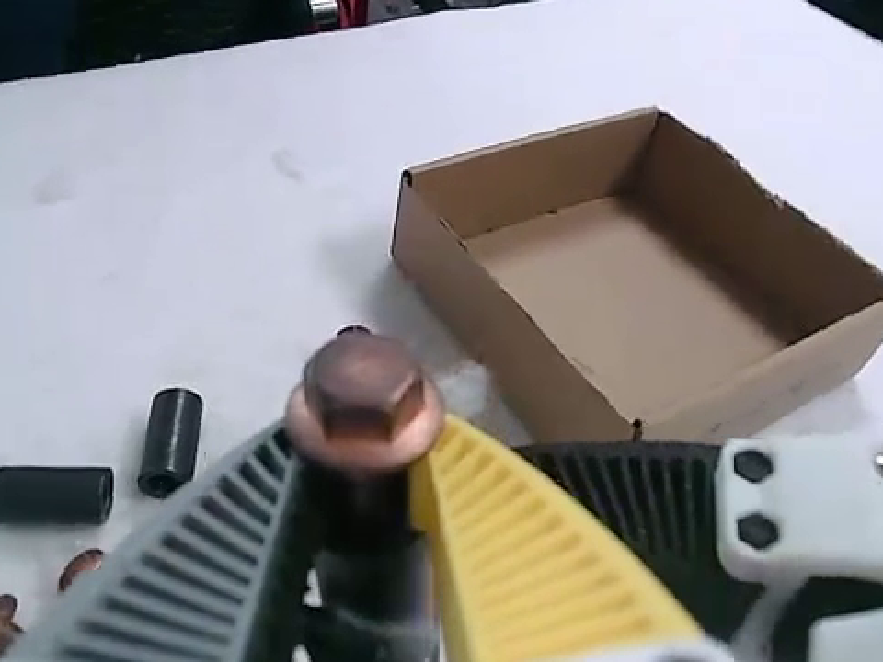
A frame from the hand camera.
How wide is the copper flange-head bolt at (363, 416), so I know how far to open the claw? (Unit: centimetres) 1.9cm.
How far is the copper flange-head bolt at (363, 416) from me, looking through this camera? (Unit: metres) 0.104m.
